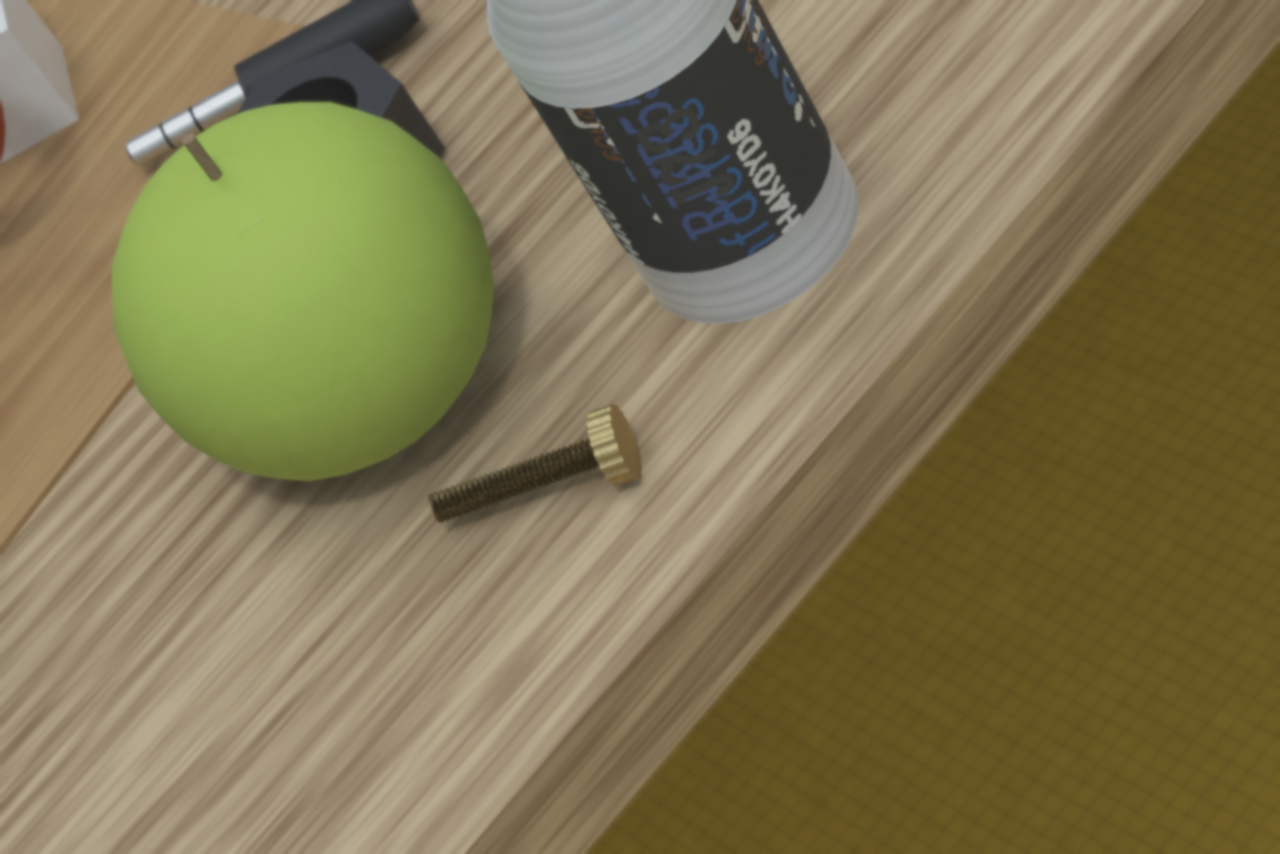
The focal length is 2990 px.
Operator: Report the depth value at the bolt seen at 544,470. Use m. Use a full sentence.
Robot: The image puts the bolt seen at 544,470 at a depth of 0.543 m.
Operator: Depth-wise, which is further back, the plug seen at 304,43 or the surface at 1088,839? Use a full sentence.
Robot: As for the plug seen at 304,43 and the surface at 1088,839, the farther away is the surface at 1088,839.
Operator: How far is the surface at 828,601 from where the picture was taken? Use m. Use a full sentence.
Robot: From where the picture was taken, the surface at 828,601 is about 1.490 m away.
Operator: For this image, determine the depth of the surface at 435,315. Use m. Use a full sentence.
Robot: The camera is separated from the surface at 435,315 by 0.540 m.
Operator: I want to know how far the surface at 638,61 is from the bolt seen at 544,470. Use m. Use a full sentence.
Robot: The distance from the surface at 638,61 to the bolt seen at 544,470 is 0.079 m.
